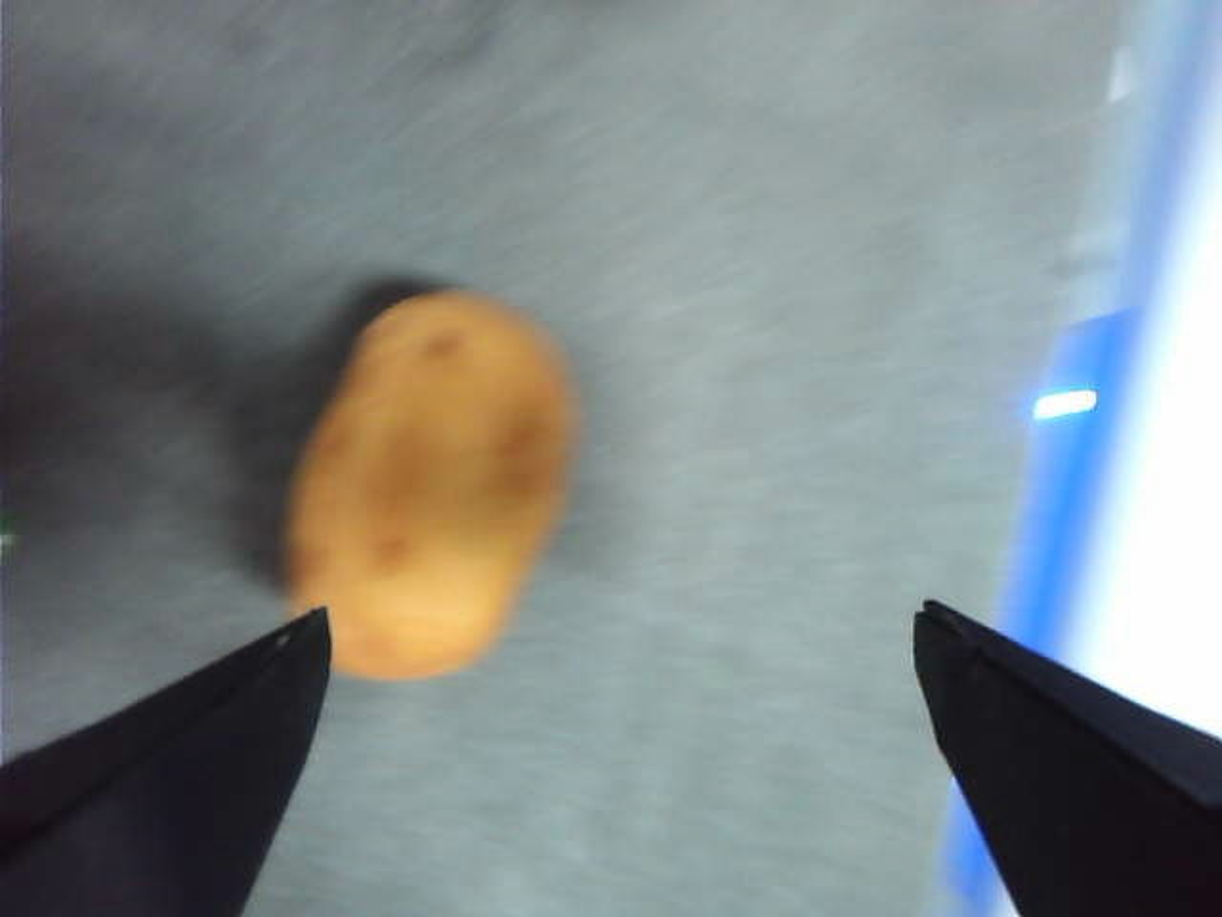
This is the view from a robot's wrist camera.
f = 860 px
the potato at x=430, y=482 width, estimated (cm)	6.0
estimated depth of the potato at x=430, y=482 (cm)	18.7
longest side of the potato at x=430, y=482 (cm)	9.1
